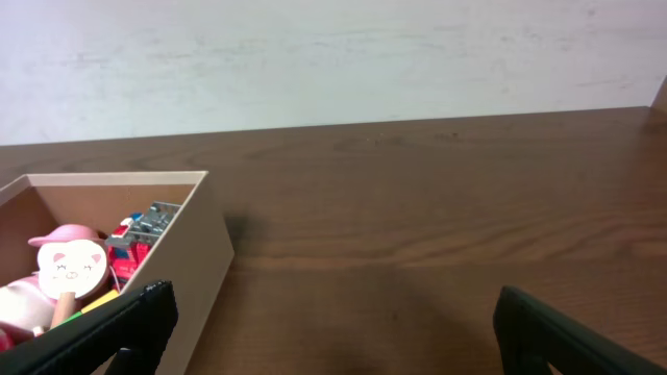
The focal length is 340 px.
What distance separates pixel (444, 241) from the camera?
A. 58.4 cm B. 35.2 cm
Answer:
B
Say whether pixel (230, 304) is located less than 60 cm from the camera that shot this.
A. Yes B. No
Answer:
A
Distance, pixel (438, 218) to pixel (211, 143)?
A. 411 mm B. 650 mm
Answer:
A
